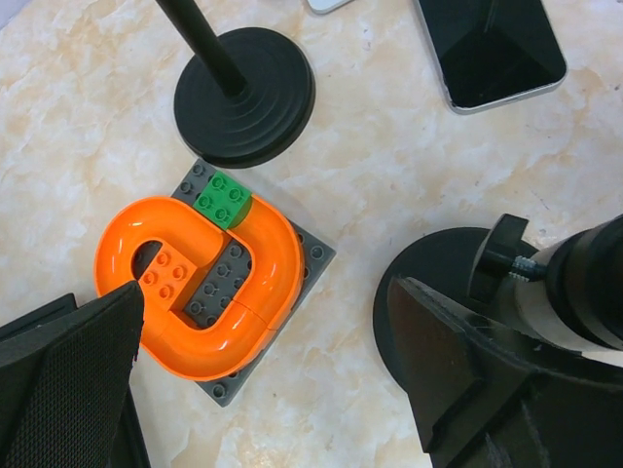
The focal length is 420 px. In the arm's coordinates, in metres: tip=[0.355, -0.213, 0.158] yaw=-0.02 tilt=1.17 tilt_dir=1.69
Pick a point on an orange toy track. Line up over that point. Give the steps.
Orange toy track: pixel (201, 355)
Going straight down, the gripper lands at: (335, 318)
Gap right in the picture ≈ -0.084 m
Gap up in the picture ≈ -0.024 m
Picture right, in the arm's axes = (cos(yaw), sin(yaw)) = (cos(-0.02), sin(-0.02)) = (1.000, -0.020)
Picture up, in the arm's axes = (-sin(yaw), cos(yaw)) = (0.020, 1.000)
Move = gap right * picture right + gap up * picture up = -0.084 * (1.000, -0.020) + (-0.024) * (0.020, 1.000) = (-0.084, -0.022) m
Target = tip + move = (0.355, -0.213) + (-0.084, -0.022) = (0.271, -0.235) m
Length of the move = sqrt((-0.084)^2 + (-0.022)^2) = 0.087 m
Already lined up (within 0.02 m)? 0.087 >= 0.02, so no
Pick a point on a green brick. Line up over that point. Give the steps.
Green brick: pixel (225, 199)
Going straight down, the gripper lands at: (335, 318)
Gap right in the picture ≈ -0.067 m
Gap up in the picture ≈ 0.079 m
Picture right, in the arm's axes = (cos(yaw), sin(yaw)) = (cos(-0.02), sin(-0.02)) = (1.000, -0.020)
Picture up, in the arm's axes = (-sin(yaw), cos(yaw)) = (0.020, 1.000)
Move = gap right * picture right + gap up * picture up = -0.067 * (1.000, -0.020) + 0.079 * (0.020, 1.000) = (-0.065, 0.080) m
Target = tip + move = (0.355, -0.213) + (-0.065, 0.080) = (0.290, -0.133) m
Length of the move = sqrt((-0.065)^2 + 0.080^2) = 0.103 m
Already lined up (within 0.02 m)? 0.103 >= 0.02, so no
